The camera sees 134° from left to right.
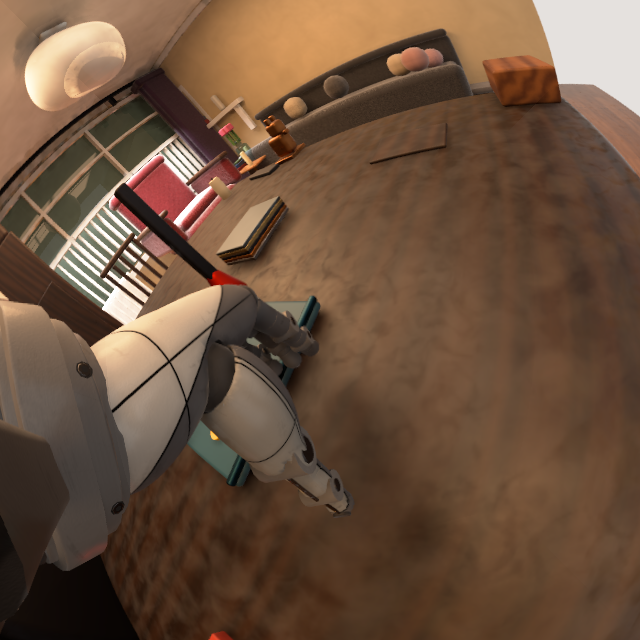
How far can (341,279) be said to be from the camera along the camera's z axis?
329mm

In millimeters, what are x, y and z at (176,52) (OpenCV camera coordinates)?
(-2119, -3950, 2239)

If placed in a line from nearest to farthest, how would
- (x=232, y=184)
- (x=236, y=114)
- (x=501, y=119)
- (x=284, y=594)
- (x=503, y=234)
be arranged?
1. (x=284, y=594)
2. (x=503, y=234)
3. (x=501, y=119)
4. (x=232, y=184)
5. (x=236, y=114)

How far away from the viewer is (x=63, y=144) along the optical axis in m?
1.96

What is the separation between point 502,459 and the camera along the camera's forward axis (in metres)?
0.14

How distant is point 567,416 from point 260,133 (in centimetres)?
455.5

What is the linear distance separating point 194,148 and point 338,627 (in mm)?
4808

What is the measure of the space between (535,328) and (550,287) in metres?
0.04

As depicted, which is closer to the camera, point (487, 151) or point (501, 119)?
point (487, 151)

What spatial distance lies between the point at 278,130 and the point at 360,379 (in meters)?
0.90

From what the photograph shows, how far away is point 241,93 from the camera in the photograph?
285.4cm

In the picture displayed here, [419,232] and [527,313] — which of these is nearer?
[527,313]

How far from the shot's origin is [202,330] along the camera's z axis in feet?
0.27

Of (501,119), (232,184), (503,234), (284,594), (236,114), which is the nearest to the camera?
(284,594)

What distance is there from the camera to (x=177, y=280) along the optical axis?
73.6 cm

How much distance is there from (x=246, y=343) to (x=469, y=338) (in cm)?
17.7

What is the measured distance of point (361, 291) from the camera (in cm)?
29.9

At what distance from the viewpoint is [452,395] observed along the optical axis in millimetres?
185

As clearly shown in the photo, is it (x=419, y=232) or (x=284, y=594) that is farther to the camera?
(x=419, y=232)

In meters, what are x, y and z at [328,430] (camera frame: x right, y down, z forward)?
(0.007, 0.096, 0.226)

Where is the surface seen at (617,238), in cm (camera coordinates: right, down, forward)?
(29.4, -8.1, 14.6)

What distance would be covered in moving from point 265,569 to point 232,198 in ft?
3.58

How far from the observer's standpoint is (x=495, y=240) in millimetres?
235
